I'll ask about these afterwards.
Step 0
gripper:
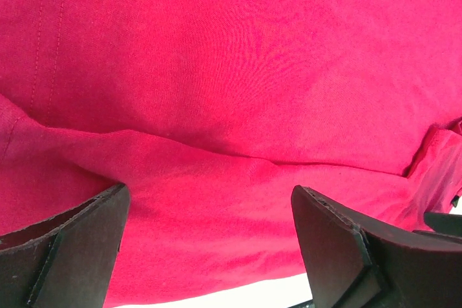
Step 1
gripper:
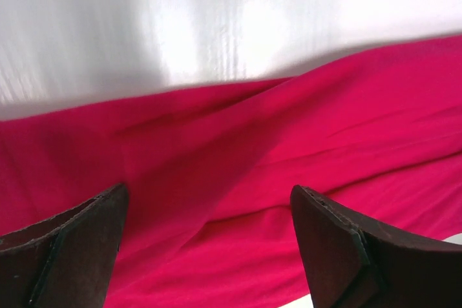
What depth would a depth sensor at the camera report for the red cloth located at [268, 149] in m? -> 0.171 meters
